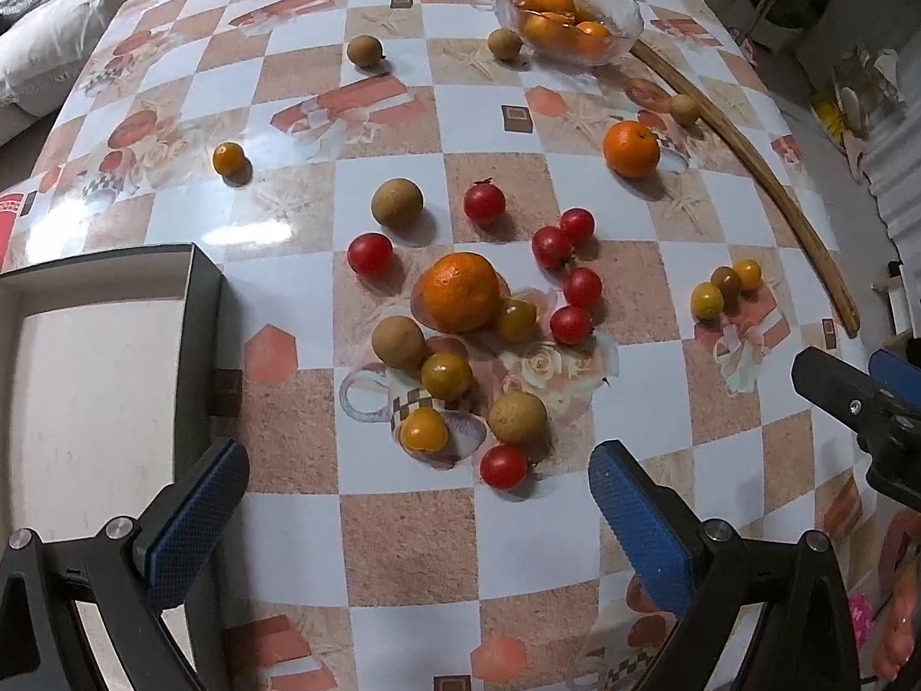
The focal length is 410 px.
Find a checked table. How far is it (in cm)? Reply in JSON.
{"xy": [412, 534], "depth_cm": 18.0}
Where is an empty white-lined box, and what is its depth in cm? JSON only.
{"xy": [80, 374], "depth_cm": 19.4}
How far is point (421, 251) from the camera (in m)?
0.22
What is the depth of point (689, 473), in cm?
18.5
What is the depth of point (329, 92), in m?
0.25
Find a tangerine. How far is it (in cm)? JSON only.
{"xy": [459, 292], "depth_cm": 18.0}
